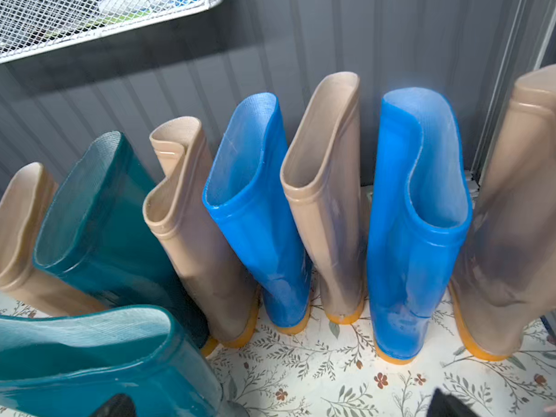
Which direction, left or right, would the beige boot seen at [219, 283] travel in this view if relocated to the gripper's other side?
Right
With depth measured from the camera, does `depth(the beige boot seen at [219, 283]) > depth(the bright blue rain boot seen at [423, 207])` hold?
Yes
Counting pixel columns from the left edge, does the beige boot seen at [219, 283] sit in a higher-numbered column than the bright blue rain boot seen at [423, 207]?
No
Compared with the bright blue rain boot seen at [423, 207], does the beige boot seen at [219, 283] have more room between it and the photo's bottom edge?
No
Nudging the bright blue rain boot seen at [423, 207] sideways with fingers on its left side in the camera's view: away from the gripper or toward the gripper?
Away from the gripper
